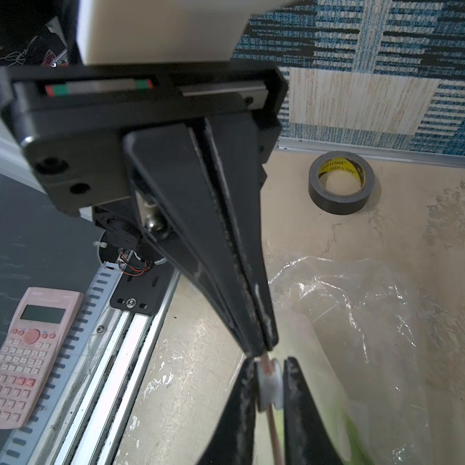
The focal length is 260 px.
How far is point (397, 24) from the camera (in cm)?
38.5
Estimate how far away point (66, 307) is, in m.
0.364
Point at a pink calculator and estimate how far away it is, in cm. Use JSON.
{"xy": [48, 307], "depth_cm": 36.6}
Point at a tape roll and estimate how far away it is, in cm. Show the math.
Pixel: (348, 162)
Endpoints: (308, 182), (374, 182)
Size in the image = 374 − 308 = 66 px
Actual size ≈ 10.5 cm
Depth = focal length × actual size / size in the image = 260 × 10.5 / 66 = 41.4 cm
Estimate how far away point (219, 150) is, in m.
0.093
